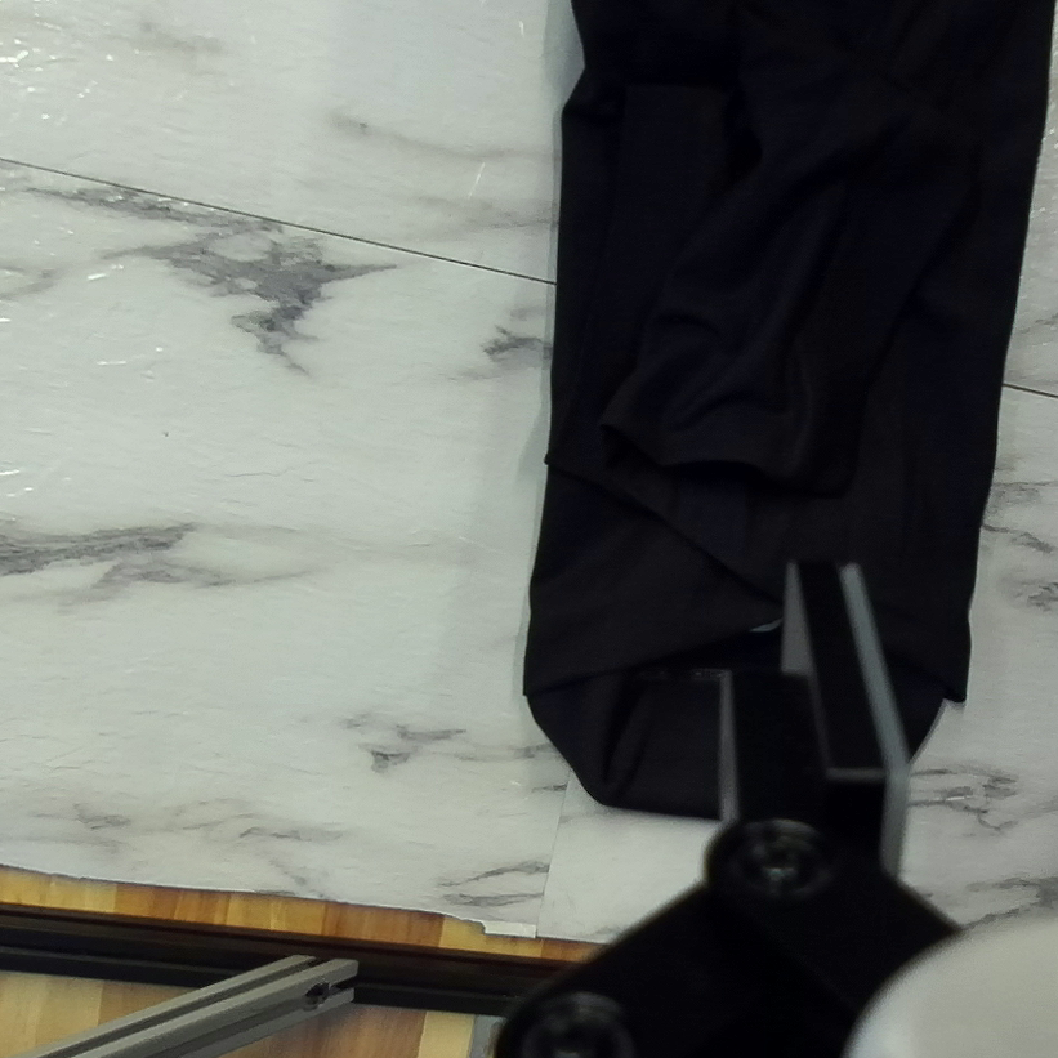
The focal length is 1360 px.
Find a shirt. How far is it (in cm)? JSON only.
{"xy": [802, 277], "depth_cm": 51.0}
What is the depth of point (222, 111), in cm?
49.7
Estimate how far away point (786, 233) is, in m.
0.51
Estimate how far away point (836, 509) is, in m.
0.54
